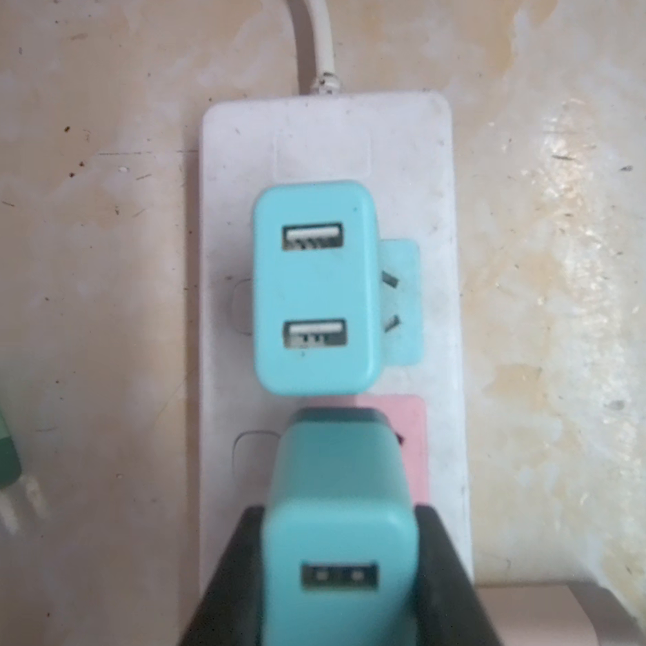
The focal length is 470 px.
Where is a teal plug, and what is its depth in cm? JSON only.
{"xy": [341, 523], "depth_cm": 7.4}
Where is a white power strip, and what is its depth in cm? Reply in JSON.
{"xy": [369, 138], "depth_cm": 14.0}
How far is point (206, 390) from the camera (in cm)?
13.8
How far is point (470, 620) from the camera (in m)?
0.065
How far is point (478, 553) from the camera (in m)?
0.156
